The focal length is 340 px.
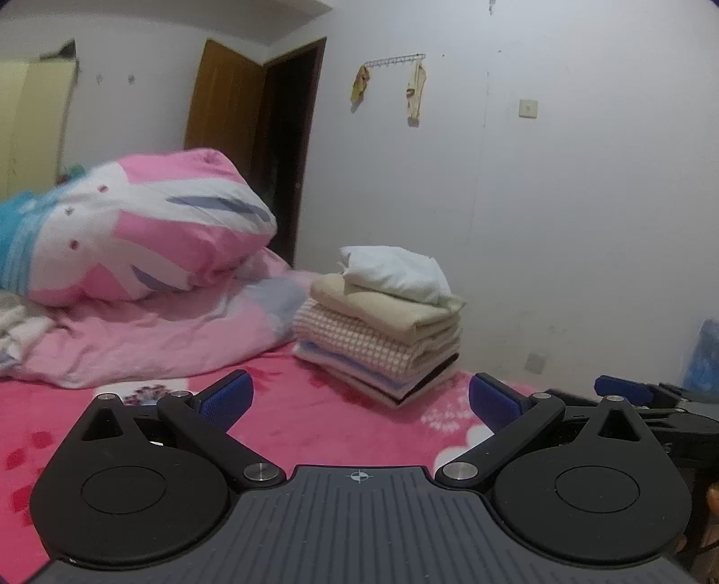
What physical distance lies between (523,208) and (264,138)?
2.139m

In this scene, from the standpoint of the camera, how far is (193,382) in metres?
0.574

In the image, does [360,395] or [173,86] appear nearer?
[360,395]

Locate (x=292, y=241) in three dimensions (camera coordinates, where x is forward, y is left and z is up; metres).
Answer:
(2.304, 0.482, 0.373)

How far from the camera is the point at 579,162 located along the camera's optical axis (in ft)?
3.445

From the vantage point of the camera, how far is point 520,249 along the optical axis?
127.3 centimetres

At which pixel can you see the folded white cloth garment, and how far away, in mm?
(396, 272), 593 mm

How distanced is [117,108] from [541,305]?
2.940 m

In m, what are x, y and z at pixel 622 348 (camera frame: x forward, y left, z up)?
(1.015, -1.023, -0.211)

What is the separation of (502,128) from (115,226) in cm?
143.7

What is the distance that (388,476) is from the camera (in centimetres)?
6.3

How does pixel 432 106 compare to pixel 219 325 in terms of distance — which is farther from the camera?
pixel 432 106

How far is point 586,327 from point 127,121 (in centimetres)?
306.6

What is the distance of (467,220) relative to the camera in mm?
1422

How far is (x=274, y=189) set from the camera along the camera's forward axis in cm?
246.4

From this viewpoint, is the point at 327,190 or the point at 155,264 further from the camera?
the point at 327,190

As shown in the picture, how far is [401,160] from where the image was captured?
1614mm

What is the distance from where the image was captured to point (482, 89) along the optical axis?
4.117 ft

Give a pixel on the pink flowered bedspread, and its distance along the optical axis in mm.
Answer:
(315, 422), 533 mm
